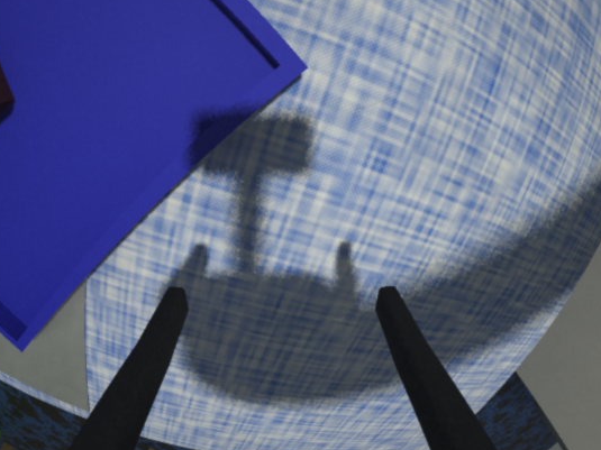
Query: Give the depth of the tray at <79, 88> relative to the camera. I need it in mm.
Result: ~127 mm
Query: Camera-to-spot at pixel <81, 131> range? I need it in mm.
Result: ~136 mm
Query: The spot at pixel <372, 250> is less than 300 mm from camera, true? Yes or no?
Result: yes
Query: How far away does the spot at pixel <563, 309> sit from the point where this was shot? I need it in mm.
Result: ~788 mm
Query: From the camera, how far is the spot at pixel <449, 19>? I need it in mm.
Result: ~138 mm
